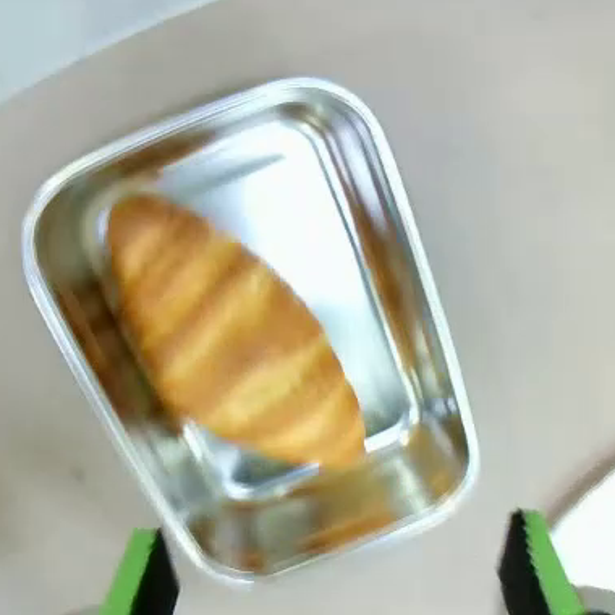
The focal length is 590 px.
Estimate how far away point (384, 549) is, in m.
0.32
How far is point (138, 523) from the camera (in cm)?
29.2
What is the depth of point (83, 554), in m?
0.30
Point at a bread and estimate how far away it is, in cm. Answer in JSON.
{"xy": [230, 330], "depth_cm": 21.3}
